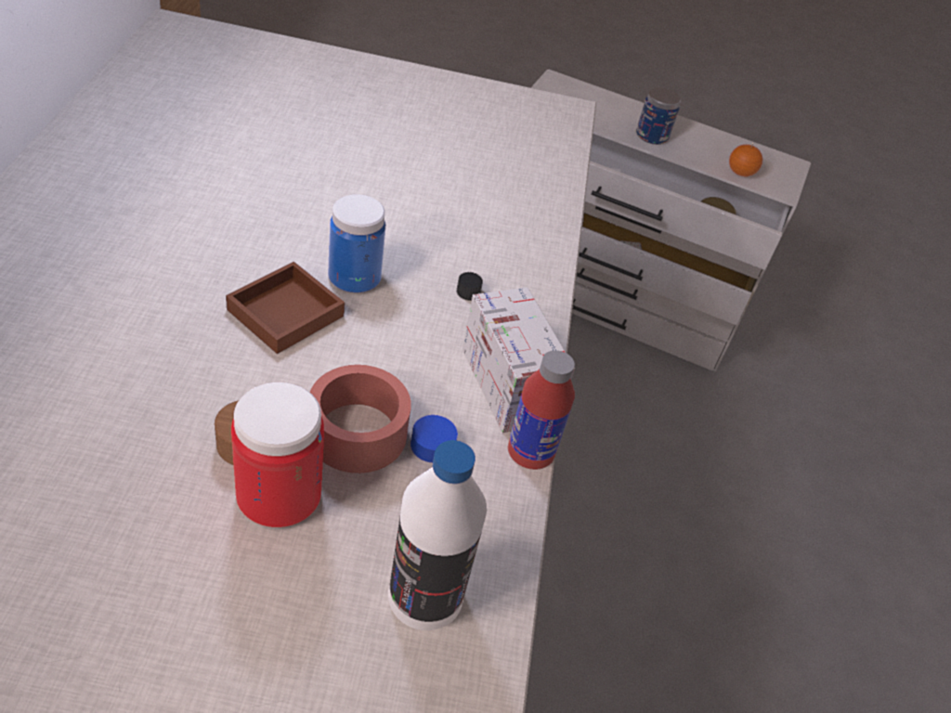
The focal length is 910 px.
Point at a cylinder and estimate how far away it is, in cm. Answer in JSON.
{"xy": [431, 435], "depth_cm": 90.0}
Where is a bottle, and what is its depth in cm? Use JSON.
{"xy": [542, 412], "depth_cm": 85.4}
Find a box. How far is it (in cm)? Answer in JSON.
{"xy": [506, 347], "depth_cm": 91.0}
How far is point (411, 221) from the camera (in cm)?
116.5
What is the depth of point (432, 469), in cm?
67.9
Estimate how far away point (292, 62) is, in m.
1.394
